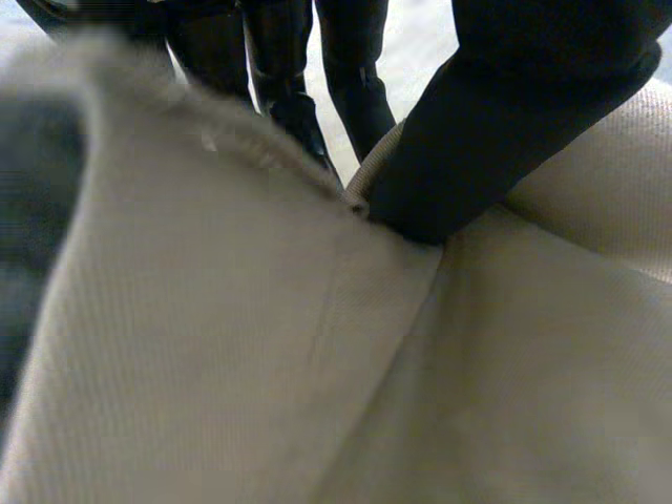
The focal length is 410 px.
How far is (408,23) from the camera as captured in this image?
2.330 ft

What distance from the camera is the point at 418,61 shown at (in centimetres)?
70.3

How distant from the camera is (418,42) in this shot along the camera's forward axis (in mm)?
707

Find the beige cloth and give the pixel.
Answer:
(263, 345)
